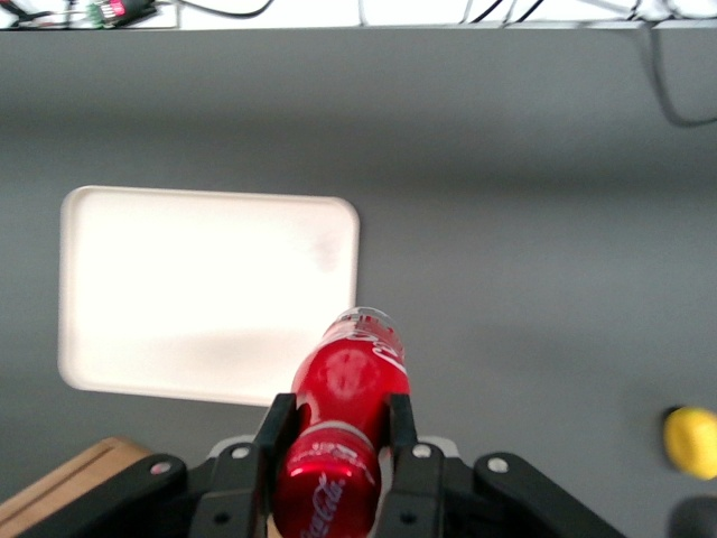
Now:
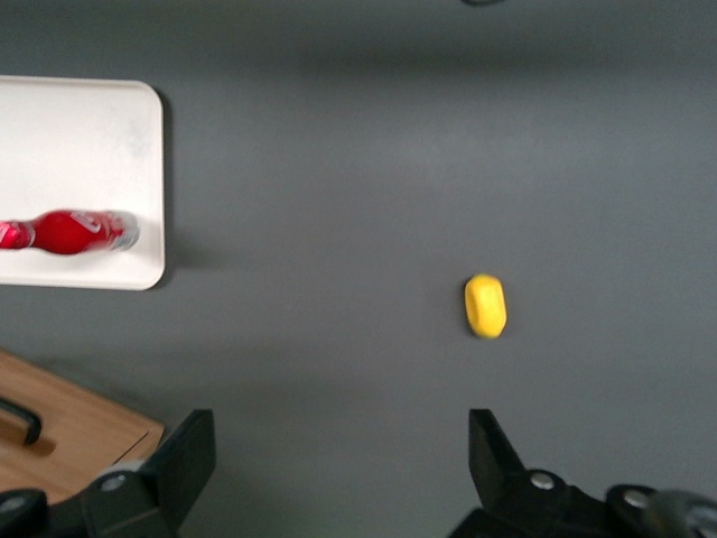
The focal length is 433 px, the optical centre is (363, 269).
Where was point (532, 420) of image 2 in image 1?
out of view
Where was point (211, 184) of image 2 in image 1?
[400, 301]
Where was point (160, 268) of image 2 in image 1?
hidden
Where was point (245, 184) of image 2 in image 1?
[436, 302]
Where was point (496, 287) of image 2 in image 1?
[715, 425]
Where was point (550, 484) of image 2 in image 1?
on the gripper
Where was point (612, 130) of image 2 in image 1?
out of view
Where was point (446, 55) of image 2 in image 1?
[653, 175]
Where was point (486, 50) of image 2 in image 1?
[696, 171]
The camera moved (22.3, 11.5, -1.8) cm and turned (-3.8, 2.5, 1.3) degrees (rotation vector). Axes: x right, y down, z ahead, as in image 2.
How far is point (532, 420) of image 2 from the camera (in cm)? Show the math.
Same point in image 1: out of view, so can't triangulate
Depth ~ 60.3 cm
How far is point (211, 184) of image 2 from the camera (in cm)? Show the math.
Same point in image 1: (400, 301)
Lens distortion: small
Without the rotation = (400, 301) rotated by (3.8, -2.5, -1.3) degrees = (381, 272)
Shift in x = 381 - 211 = 170 px
Pixels from centre = 381 - 363 = 18 px
Depth = (focal length * move right - pixels from centre * move ahead) / shift = (433 * 22.3 - 18 * (-1.8)) / 170 = (9655.9 - (-32.4)) / 170 = 9688.3 / 170 = 57.0 cm
